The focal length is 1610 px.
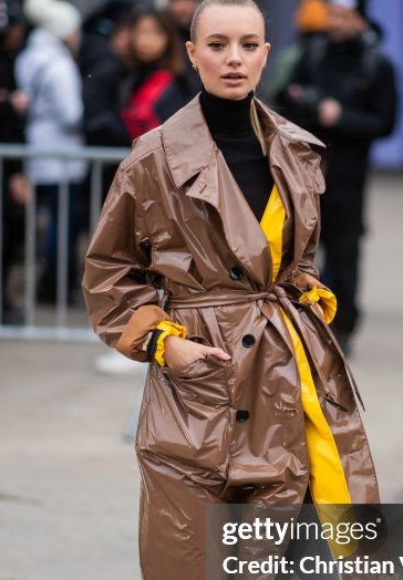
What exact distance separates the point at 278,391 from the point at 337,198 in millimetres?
5922

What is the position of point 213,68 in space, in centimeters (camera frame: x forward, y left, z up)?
(368, -3, 50)

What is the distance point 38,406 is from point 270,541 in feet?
16.1

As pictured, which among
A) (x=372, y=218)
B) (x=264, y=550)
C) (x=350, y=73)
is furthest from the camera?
(x=372, y=218)

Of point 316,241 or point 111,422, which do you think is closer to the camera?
point 316,241

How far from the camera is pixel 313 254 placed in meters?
3.87

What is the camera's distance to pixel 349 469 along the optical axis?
12.2 feet

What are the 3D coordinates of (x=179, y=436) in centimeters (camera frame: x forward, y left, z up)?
(362, 5, -33)

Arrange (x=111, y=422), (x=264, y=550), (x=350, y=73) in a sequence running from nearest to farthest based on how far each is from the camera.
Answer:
(x=264, y=550) → (x=111, y=422) → (x=350, y=73)

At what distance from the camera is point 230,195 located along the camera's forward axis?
12.0 ft

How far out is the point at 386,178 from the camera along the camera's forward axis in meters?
22.0

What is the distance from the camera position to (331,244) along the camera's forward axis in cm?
946

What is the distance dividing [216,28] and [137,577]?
2.60m

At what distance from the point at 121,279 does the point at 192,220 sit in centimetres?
23

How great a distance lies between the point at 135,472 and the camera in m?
7.17

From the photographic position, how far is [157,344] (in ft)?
11.9

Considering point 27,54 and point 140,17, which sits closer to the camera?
point 140,17

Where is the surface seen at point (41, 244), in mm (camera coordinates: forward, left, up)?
(13264, 1306, 374)

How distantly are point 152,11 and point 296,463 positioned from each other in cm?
562

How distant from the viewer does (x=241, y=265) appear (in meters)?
3.64

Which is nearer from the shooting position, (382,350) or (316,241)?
(316,241)

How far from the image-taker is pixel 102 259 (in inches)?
148

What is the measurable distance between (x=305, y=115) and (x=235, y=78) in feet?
19.1
